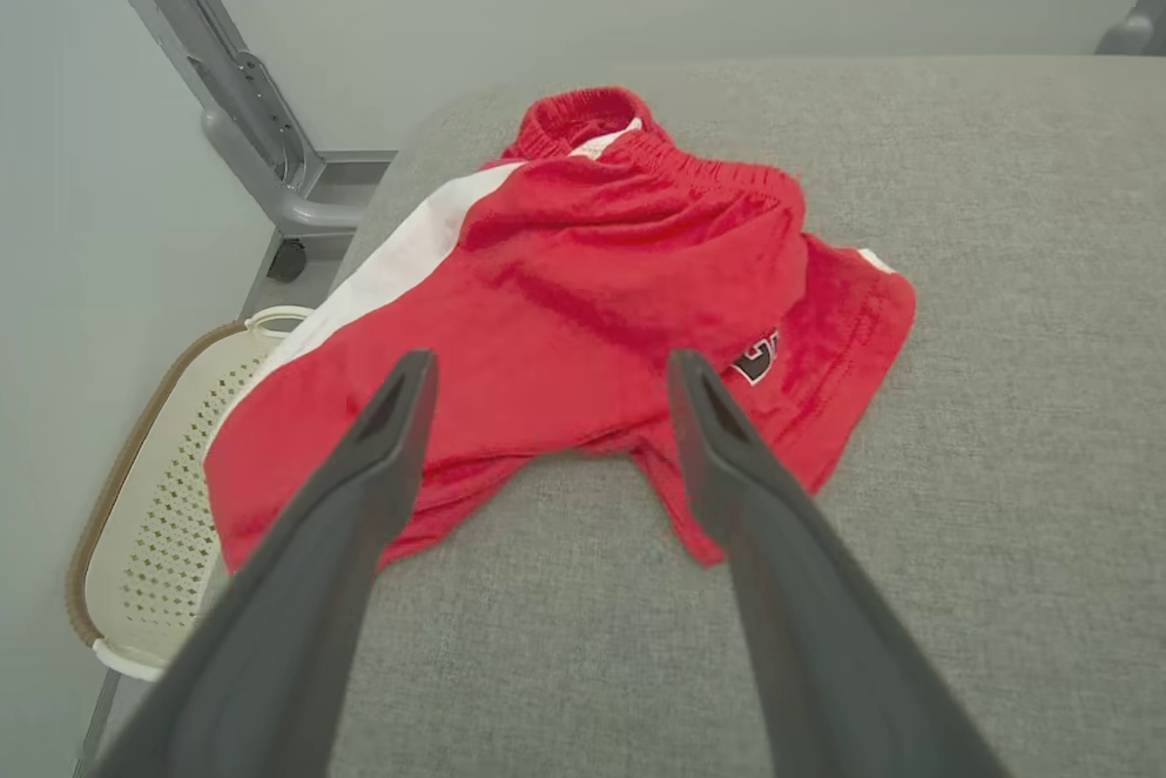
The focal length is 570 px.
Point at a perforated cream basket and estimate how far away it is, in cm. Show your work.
Position in the image: (169, 495)
Edge pixels: (107, 667), (233, 322)
Span in the image = sqrt((233 - 107)^2 + (667 - 322)^2) = 367 px
True span ≈ 31.8 cm
Depth = focal length * true span / span in the image = 570 * 31.8 / 367 = 49.4 cm
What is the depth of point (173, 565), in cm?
52.4
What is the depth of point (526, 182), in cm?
24.4
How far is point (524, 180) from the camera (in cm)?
24.5
